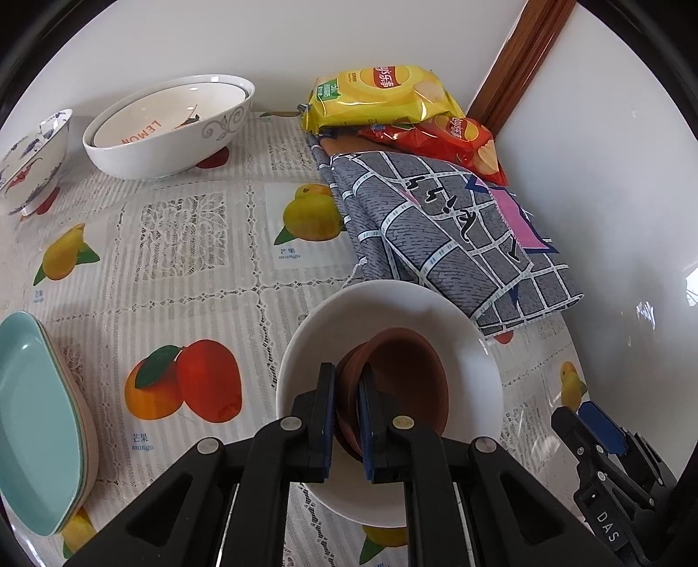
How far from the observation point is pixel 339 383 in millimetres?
111

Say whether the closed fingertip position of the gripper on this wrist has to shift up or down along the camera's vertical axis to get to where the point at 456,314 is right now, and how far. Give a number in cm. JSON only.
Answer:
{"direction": "up", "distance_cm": 2.9}

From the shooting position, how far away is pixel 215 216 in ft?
0.646

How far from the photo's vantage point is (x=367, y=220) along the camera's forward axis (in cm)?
19.8

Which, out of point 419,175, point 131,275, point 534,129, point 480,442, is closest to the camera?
point 480,442

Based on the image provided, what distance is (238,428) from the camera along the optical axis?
13.8 cm

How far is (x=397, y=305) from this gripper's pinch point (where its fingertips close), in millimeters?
46

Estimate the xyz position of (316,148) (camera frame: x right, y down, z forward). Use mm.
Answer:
(-32, -176, 268)

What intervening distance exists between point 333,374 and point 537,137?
535mm

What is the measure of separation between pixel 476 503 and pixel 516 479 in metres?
0.012

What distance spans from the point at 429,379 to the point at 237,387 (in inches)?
4.38

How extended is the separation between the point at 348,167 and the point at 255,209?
0.085 meters

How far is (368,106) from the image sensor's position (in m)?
0.238

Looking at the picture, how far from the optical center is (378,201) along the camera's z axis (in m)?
0.180

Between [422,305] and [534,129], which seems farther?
[534,129]

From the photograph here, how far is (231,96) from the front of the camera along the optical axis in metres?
0.222

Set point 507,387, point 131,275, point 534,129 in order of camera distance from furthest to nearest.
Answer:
point 534,129 > point 507,387 > point 131,275

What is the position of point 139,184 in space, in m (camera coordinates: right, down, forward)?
(-0.209, -0.122, 0.194)

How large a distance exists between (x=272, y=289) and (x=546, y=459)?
0.973 feet

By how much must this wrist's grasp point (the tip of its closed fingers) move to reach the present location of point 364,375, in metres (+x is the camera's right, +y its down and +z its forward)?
(0.008, -0.006, -0.027)

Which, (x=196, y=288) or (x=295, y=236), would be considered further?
(x=295, y=236)

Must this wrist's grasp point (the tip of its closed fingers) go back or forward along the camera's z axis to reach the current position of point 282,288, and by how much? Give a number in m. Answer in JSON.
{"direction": "forward", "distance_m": 0.056}

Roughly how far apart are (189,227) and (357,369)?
179 millimetres

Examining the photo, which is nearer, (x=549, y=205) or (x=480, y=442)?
(x=480, y=442)

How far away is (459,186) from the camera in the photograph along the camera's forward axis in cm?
23.3

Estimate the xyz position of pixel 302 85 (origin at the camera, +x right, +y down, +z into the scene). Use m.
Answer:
(-0.063, -0.327, 0.301)

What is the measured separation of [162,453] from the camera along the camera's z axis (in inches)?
4.54
